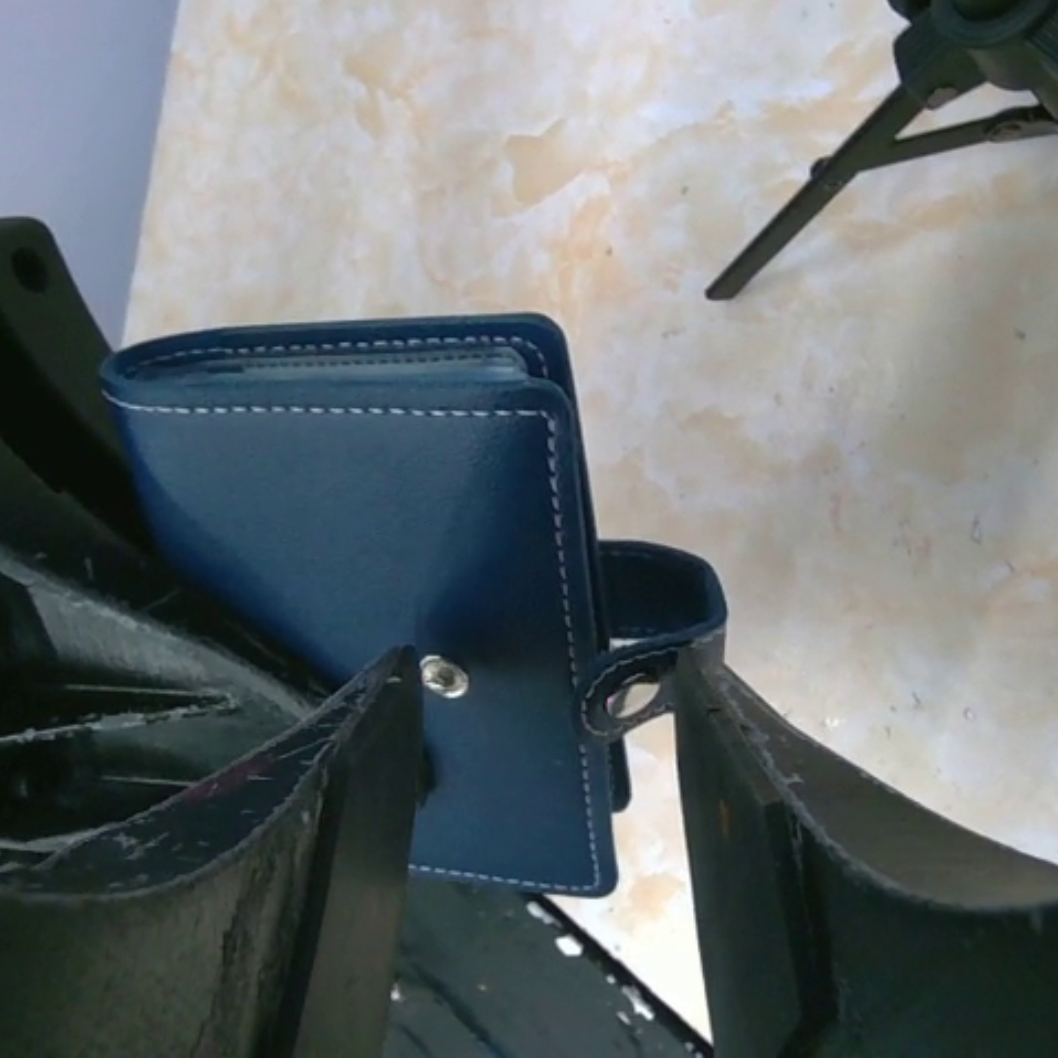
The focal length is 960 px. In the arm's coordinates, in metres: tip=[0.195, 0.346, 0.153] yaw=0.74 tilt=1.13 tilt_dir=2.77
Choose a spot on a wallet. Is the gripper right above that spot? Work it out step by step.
Wallet: pixel (356, 460)
Going straight down, the gripper lands at: (549, 666)
Gap right in the image ~ -0.009 m
Gap up in the image ~ 0.030 m
Image right, in the arm's axes = (cos(yaw), sin(yaw)) = (cos(0.74), sin(0.74)) = (0.738, 0.674)
Image up, in the arm's axes = (-sin(yaw), cos(yaw)) = (-0.674, 0.738)
Move = gap right * image right + gap up * image up = -0.009 * (0.738, 0.674) + 0.030 * (-0.674, 0.738) = (-0.027, 0.016) m
Target = tip + move = (0.195, 0.346) + (-0.027, 0.016) = (0.168, 0.362) m
Length of the move = sqrt((-0.027)**2 + 0.016**2) = 0.031 m
Lined up (within 0.02 m)? 0.031 >= 0.02, so no
